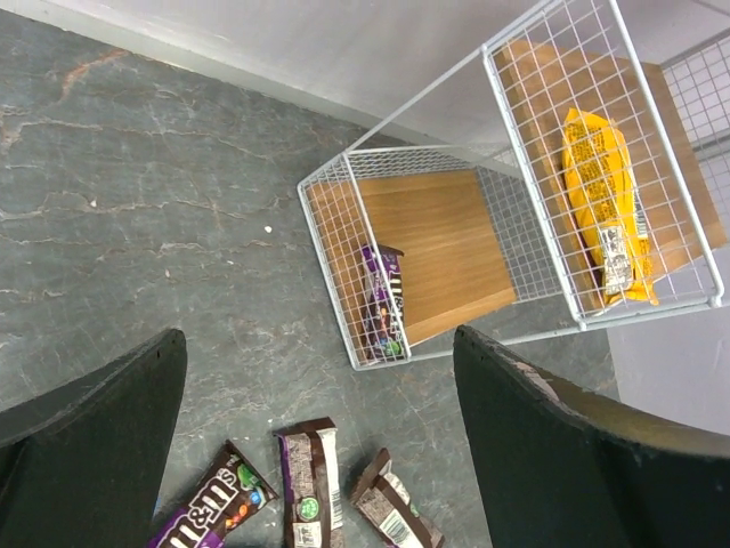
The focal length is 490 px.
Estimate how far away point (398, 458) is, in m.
0.506
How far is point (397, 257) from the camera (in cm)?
52.4
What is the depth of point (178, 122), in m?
0.451
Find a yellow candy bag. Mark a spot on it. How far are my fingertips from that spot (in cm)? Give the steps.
Where the fingertips would meet: at (317, 337), depth ≈ 14.9 cm
Yellow candy bag: at (599, 177), depth ≈ 29.0 cm
Ahead = object depth − fingertip depth = 29.0 − 14.9 = 14.1 cm
Right of the fingertips ≈ 16.5 cm
Down from the fingertips ≈ -7.7 cm
Distance = √(ahead² + right² + down²) = √(14.1² + 16.5² + (-7.7)²) = 23.0 cm
